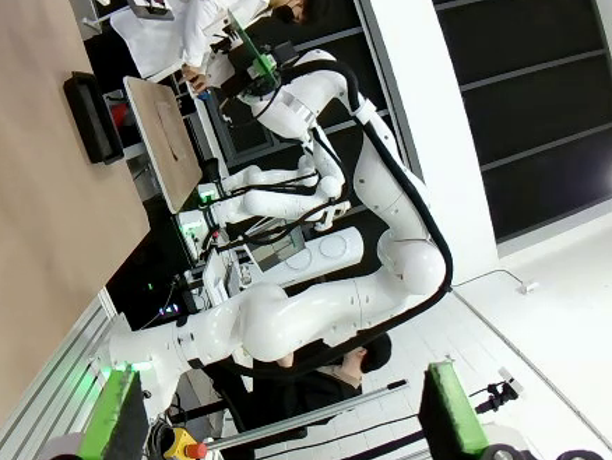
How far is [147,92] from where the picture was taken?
220.6 centimetres

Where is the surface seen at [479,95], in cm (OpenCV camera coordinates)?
(184.8, -141.8, 503.7)

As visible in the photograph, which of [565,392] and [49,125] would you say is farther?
[565,392]

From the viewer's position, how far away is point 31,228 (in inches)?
22.77

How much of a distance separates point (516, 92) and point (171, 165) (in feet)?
13.879

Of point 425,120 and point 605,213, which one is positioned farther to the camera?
point 605,213

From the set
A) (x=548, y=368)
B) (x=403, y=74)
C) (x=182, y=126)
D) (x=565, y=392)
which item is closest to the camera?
(x=182, y=126)

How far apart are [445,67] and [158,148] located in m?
3.518

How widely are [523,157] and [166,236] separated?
452.8 cm

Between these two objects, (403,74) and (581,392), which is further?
(403,74)

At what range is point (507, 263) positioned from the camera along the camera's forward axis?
529.9 centimetres

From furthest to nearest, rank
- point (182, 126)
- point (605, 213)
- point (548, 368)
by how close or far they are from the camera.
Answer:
point (605, 213)
point (548, 368)
point (182, 126)

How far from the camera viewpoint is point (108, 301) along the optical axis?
1.088 m

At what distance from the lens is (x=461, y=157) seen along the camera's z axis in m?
4.968

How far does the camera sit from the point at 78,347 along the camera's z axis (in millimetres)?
880

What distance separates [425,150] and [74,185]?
176.42 inches

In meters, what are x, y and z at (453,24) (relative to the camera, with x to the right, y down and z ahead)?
(1.532, -2.115, 4.798)

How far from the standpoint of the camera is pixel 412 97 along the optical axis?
4.745 meters

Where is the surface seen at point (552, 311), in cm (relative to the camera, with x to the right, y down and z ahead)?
(223.1, 72.5, 417.5)

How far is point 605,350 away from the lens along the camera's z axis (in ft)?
11.159

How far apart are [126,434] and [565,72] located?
6.056 metres

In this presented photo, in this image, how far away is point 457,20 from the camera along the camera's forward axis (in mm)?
4795

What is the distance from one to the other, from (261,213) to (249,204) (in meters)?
0.074
